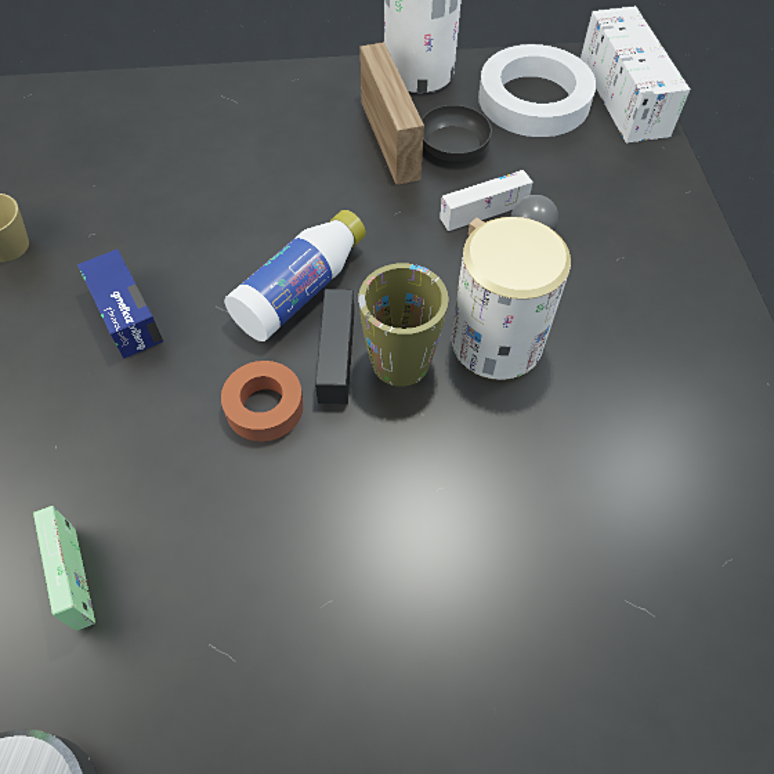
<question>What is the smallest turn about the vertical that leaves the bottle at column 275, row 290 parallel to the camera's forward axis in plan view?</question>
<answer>38°</answer>
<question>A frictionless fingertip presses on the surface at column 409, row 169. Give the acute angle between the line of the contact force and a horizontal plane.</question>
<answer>0°</answer>
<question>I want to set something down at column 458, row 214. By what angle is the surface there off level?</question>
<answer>89°</answer>
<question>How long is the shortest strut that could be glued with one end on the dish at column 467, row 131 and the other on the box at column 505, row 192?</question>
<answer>0.049 meters</answer>
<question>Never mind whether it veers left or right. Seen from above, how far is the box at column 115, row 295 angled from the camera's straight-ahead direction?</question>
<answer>31°</answer>
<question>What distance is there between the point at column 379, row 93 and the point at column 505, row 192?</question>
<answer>0.148 meters</answer>
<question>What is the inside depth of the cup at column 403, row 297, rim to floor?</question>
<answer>0.077 meters</answer>
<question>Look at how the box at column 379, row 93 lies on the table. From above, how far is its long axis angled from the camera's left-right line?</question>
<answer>74°</answer>
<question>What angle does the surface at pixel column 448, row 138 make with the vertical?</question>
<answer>90°</answer>
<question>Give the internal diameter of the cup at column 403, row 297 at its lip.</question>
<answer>0.054 meters</answer>
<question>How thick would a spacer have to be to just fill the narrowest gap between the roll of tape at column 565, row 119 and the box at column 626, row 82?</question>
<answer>0.011 meters</answer>
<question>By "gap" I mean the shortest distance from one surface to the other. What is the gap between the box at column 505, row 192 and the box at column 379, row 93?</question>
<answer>0.052 meters</answer>
